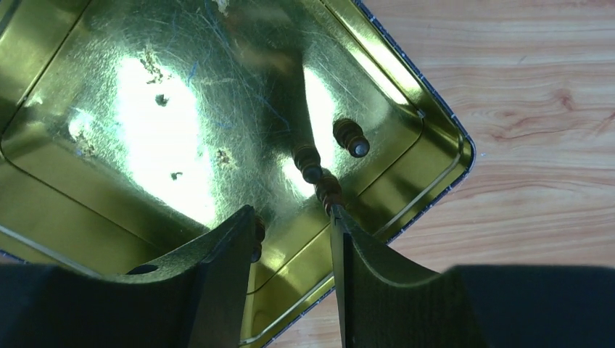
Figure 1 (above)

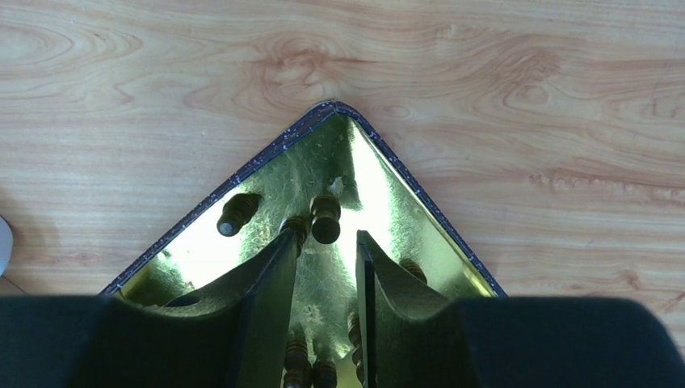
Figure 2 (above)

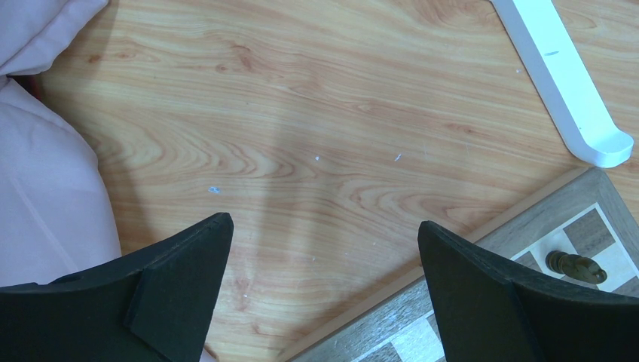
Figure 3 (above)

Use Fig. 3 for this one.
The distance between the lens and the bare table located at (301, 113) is 25.6cm.
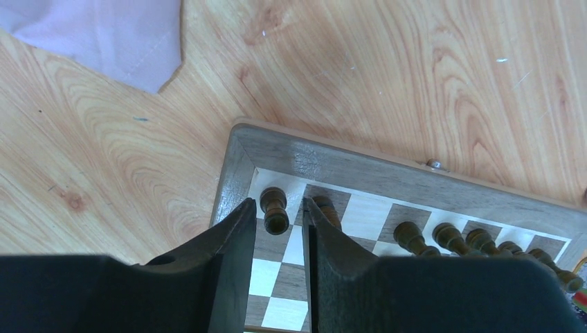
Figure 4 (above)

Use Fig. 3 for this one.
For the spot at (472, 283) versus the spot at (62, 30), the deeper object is the spot at (62, 30).
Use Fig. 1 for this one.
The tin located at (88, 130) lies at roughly 16.1cm from the camera.
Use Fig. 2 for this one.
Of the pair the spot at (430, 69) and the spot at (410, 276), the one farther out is the spot at (430, 69).
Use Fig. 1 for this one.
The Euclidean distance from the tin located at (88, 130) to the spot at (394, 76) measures 16.3cm.
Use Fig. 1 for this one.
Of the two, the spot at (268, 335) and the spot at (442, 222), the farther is the spot at (442, 222).
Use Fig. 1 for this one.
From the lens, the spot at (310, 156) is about 17.2cm away.
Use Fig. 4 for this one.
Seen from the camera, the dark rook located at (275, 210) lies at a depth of 16.2cm.
